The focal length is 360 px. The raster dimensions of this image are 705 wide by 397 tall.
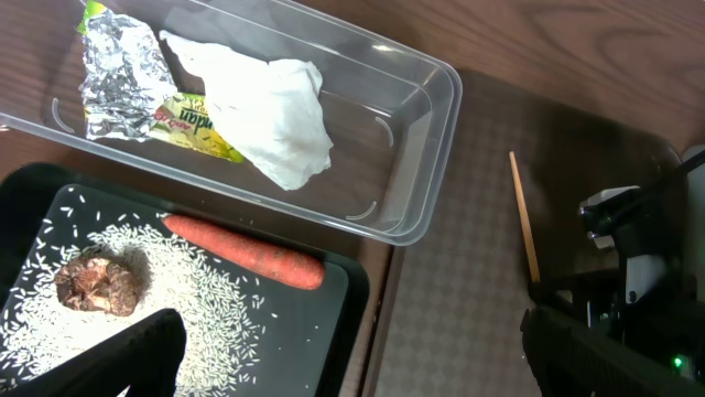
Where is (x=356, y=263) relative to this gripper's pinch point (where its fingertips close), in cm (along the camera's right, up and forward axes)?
(0.2, -1.9, 20.0)

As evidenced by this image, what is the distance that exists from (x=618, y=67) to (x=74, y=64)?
54.4 centimetres

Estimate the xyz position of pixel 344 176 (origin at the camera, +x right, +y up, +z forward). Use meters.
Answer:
(-0.010, 0.020, 0.328)

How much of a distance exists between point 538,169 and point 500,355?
0.611ft

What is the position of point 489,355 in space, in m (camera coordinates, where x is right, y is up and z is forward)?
(0.125, -0.145, 0.330)

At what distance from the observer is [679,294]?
0.225 m

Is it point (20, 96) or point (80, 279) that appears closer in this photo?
point (80, 279)

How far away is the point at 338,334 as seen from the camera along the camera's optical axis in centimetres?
30.7

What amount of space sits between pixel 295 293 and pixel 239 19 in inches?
8.81

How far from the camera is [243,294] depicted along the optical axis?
29.9 cm

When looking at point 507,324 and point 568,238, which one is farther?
point 568,238

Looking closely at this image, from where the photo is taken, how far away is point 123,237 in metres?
0.287

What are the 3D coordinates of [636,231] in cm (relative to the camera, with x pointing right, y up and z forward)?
(18.8, -2.1, 23.7)

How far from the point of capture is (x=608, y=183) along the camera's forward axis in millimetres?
376

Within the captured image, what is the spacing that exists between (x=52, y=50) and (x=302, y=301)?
299 mm

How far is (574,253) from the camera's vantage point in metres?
0.359

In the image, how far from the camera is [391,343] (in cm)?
31.5

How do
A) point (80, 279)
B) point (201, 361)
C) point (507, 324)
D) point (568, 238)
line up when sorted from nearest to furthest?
point (80, 279) → point (201, 361) → point (507, 324) → point (568, 238)

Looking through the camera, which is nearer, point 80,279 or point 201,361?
point 80,279

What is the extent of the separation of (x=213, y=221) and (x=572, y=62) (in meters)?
0.404

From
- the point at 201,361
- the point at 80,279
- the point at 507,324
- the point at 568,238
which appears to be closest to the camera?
the point at 80,279

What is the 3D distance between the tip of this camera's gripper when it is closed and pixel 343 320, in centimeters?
22.6

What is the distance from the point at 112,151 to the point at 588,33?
18.72 inches

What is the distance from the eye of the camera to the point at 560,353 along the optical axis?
8.0cm

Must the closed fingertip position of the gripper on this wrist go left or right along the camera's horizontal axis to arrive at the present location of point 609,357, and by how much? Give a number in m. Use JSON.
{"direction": "right", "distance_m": 0.048}

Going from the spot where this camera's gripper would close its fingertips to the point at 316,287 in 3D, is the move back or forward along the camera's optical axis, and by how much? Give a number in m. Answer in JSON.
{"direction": "forward", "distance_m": 0.198}

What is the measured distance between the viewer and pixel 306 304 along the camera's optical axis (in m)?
0.308
